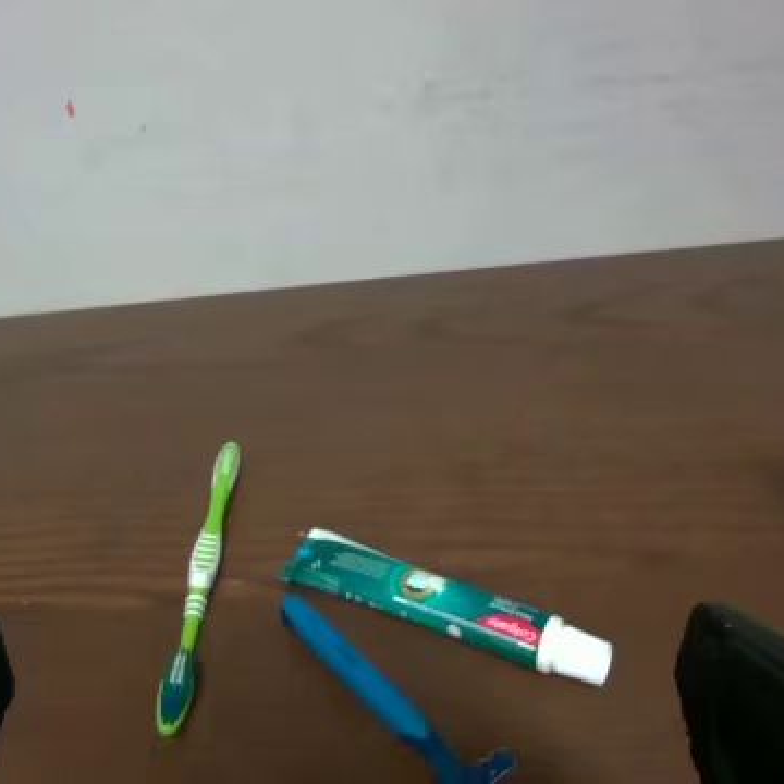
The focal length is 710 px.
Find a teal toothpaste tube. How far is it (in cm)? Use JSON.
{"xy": [336, 567], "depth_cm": 31.5}
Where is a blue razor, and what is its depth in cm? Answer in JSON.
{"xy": [360, 676], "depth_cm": 26.2}
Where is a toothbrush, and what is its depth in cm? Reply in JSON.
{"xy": [177, 684], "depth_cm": 27.5}
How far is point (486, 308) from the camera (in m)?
0.541
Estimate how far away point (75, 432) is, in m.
0.456
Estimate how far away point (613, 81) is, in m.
0.523
